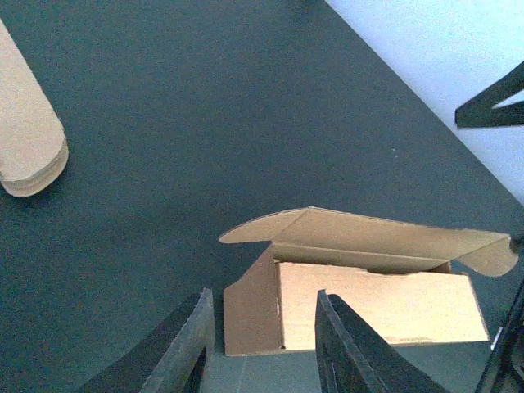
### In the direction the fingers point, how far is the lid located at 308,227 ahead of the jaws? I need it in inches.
approximately 3.7 in

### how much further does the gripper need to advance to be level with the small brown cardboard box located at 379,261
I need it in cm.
approximately 13.5 cm

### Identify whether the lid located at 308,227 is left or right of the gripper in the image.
right

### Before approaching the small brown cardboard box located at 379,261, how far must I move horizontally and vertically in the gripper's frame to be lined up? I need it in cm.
right 8.9 cm, down 8.2 cm

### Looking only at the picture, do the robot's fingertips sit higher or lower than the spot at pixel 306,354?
higher

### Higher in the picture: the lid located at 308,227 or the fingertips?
the lid located at 308,227

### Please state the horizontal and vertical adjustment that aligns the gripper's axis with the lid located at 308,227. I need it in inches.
right 1.0 in, down 1.1 in

